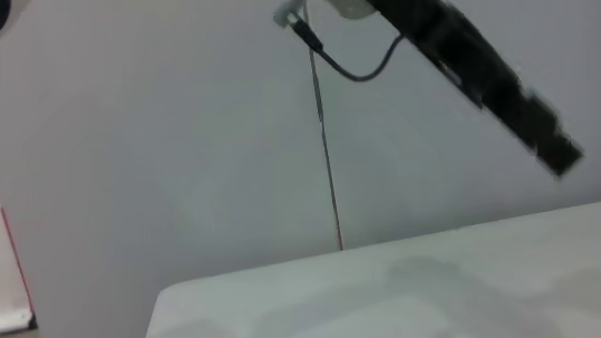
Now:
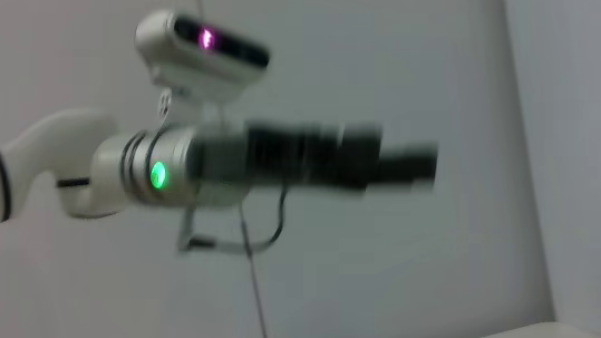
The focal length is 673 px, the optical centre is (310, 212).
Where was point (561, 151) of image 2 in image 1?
out of view
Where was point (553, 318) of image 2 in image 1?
out of view
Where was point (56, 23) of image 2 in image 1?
out of view
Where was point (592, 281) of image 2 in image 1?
out of view
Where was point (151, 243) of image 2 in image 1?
[223, 97]
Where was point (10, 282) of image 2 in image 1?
[87, 130]
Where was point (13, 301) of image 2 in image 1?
[91, 149]
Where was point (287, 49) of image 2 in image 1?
out of view
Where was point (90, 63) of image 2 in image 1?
out of view
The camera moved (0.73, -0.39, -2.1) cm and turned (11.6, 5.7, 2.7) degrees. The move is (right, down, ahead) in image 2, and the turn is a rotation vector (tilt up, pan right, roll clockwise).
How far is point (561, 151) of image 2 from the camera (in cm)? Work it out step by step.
In image 1: out of view, so can't triangulate
Depth: about 77.7 cm
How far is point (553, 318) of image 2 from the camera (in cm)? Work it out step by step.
In image 1: out of view, so can't triangulate
Depth: about 87.4 cm
